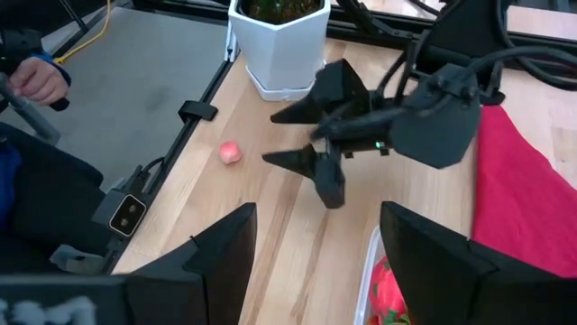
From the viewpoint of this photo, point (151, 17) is 1.964 meters away.
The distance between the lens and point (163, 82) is 1.637 meters.
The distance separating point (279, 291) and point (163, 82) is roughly 1.602 meters.
